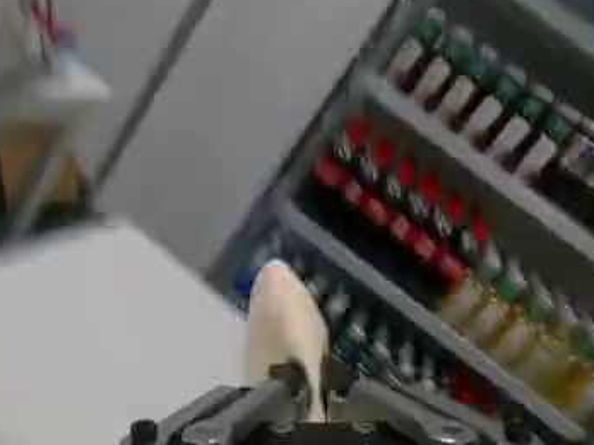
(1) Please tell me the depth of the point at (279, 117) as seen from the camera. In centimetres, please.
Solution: Roughly 195.0 cm.
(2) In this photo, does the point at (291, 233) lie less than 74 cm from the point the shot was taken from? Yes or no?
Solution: no
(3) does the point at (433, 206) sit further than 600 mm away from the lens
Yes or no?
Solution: yes
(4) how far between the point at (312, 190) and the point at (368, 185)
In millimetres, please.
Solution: Approximately 138 mm.
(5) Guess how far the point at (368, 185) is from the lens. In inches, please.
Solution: Approximately 52.4 in.
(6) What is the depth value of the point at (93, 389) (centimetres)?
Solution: Its depth is about 41.5 cm.
